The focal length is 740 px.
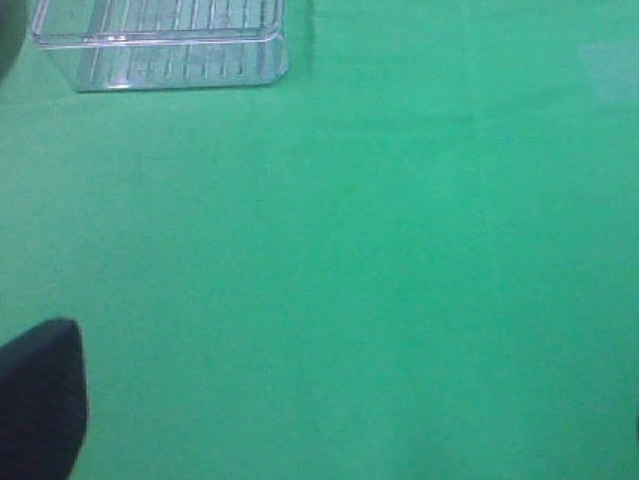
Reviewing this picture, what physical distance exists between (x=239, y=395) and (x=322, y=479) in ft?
0.17

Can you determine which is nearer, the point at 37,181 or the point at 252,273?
the point at 252,273

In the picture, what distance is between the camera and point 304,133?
1.353ft

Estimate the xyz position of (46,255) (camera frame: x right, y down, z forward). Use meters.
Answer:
(-0.135, 0.007, 0.386)

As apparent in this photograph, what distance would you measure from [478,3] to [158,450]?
31.5 cm

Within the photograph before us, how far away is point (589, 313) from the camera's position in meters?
0.35

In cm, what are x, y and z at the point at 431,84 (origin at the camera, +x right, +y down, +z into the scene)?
(6.5, -9.0, 42.3)

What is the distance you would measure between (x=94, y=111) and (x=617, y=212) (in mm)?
292

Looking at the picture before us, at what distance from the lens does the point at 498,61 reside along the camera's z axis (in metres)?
0.43

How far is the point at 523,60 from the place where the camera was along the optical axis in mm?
427

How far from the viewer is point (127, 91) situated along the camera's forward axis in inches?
17.18

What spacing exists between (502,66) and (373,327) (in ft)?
0.59

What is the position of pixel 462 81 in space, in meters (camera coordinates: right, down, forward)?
(0.083, -0.092, 0.423)

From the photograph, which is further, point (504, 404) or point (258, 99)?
point (258, 99)

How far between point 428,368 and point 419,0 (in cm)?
24.1

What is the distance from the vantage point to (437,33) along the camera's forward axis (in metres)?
0.44

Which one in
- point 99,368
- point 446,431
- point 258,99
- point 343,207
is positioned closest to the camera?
point 446,431

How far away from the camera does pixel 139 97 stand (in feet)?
1.43

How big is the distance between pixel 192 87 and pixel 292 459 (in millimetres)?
221

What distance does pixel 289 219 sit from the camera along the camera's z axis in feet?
1.26

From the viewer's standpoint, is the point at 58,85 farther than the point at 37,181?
Yes

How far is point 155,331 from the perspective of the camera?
0.36 m

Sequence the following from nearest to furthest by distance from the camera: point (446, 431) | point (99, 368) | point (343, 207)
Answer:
1. point (446, 431)
2. point (99, 368)
3. point (343, 207)
